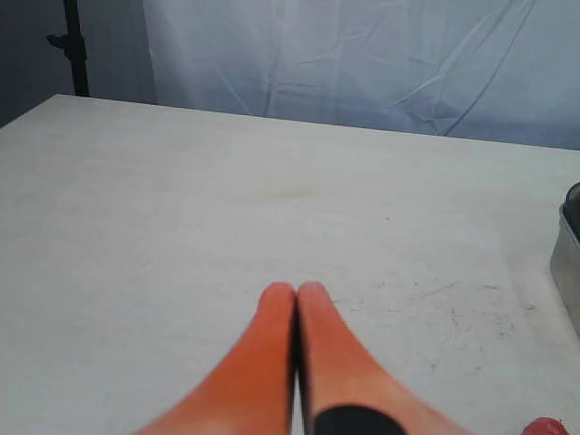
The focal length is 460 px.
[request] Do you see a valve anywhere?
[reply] no
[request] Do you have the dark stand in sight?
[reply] yes
